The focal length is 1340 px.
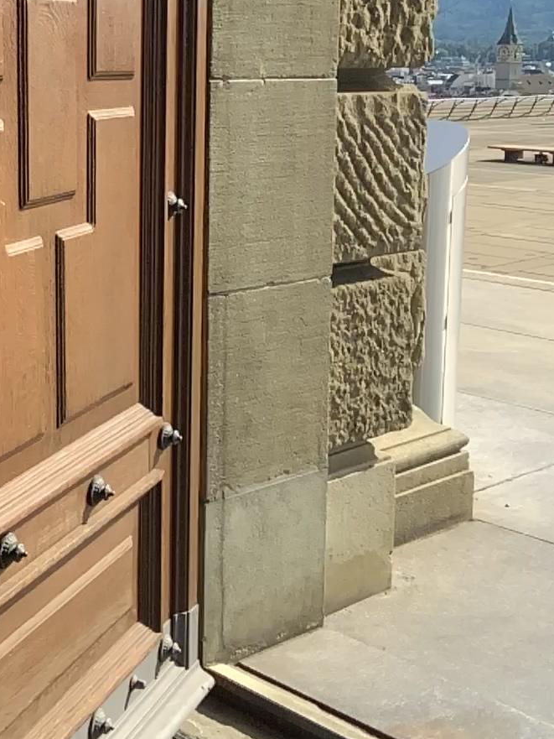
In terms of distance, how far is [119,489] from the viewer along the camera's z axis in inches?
113

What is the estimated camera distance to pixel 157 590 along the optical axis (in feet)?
10.3

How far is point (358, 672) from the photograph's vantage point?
340 cm

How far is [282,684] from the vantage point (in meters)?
3.32

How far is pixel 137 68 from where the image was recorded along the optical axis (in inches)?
107

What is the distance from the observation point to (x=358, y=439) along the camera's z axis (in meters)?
3.76

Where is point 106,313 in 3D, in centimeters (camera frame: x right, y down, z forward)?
(-35, -11, 272)

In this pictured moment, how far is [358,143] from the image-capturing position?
3.49 metres

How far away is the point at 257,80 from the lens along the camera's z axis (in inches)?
124

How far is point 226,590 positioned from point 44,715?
885 millimetres

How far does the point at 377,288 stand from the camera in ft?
12.1

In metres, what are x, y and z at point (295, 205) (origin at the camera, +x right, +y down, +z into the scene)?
(0.05, -0.41, 3.33)

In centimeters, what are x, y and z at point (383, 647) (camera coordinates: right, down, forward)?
(27, 71, 355)
